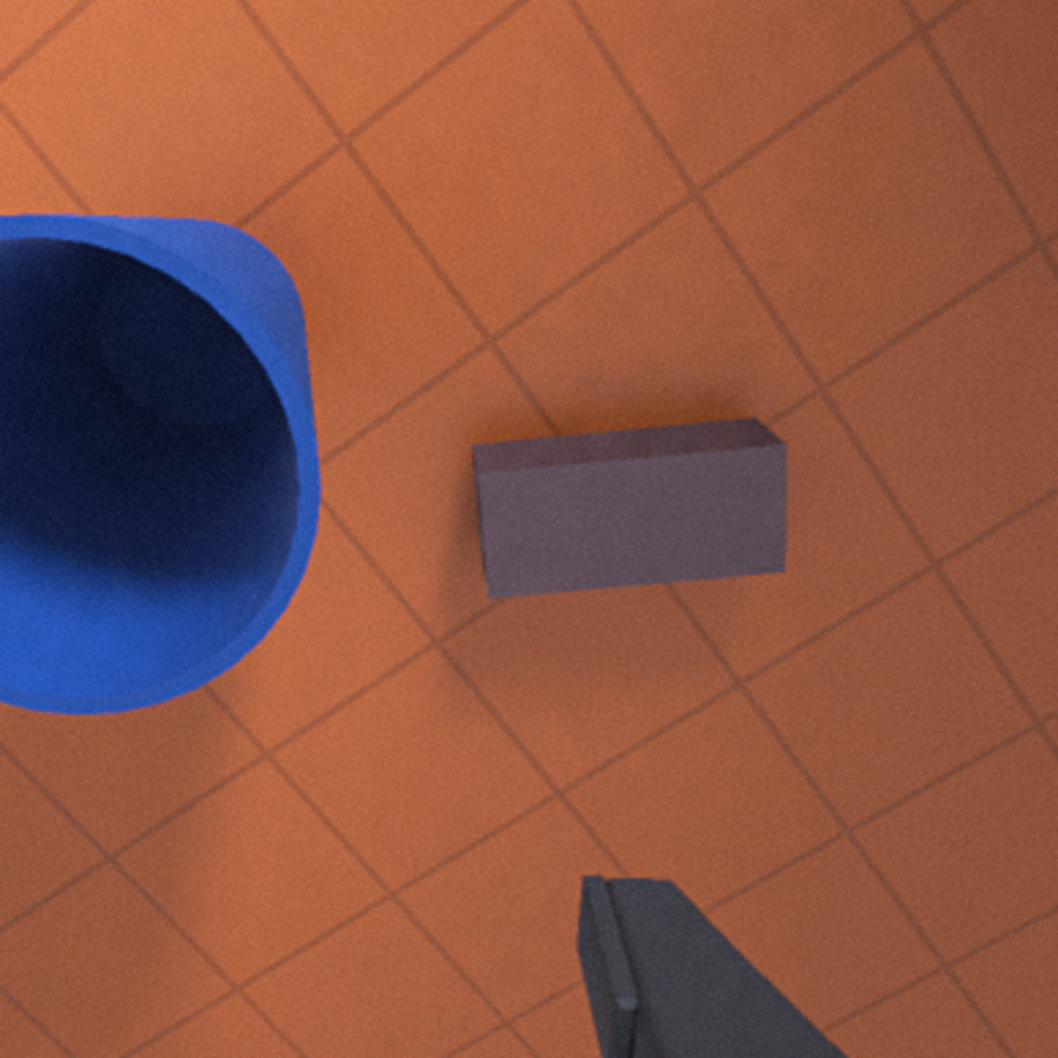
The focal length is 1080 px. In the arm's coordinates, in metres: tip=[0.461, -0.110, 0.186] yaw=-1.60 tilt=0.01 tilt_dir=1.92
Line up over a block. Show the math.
Block: pixel (631, 508)
Going straight down, the gripper lands at: (336, 404)
Offset right in the picture ≈ 0.069 m
Offset up in the picture ≈ -0.017 m
Picture right, in the arm's axes = (cos(yaw), sin(yaw)) = (cos(-1.60), sin(-1.60)) = (-0.029, -1.000)
Picture up, in the arm's axes = (-sin(yaw), cos(yaw)) = (1.000, -0.029)
Move = offset right * picture right + offset up * picture up = 0.069 * (-0.029, -1.000) + (-0.017) * (1.000, -0.029) = (-0.019, -0.069) m
Target = tip + move = (0.461, -0.110) + (-0.019, -0.069) = (0.442, -0.179) m
Length of the move = sqrt((-0.019)^2 + (-0.069)^2) = 0.072 m
Lined up to begin with (within 0.02 m)? 0.072 >= 0.02, so no
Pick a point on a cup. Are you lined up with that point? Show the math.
Cup: pixel (66, 454)
Going straight down, the gripper lands at: (336, 404)
Offset right in the picture ≈ -0.054 m
Offset up in the picture ≈ 0.000 m
Picture right, in the arm's axes = (cos(yaw), sin(yaw)) = (cos(-1.60), sin(-1.60)) = (-0.029, -1.000)
Picture up, in the arm's axes = (-sin(yaw), cos(yaw)) = (1.000, -0.029)
Move = offset right * picture right + offset up * picture up = -0.054 * (-0.029, -1.000) + 0.000 * (1.000, -0.029) = (0.002, 0.054) m
Target = tip + move = (0.461, -0.110) + (0.002, 0.054) = (0.463, -0.056) m
Length of the move = sqrt(0.002^2 + 0.054^2) = 0.054 m
Lined up (within 0.02 m)? 0.054 >= 0.02, so no
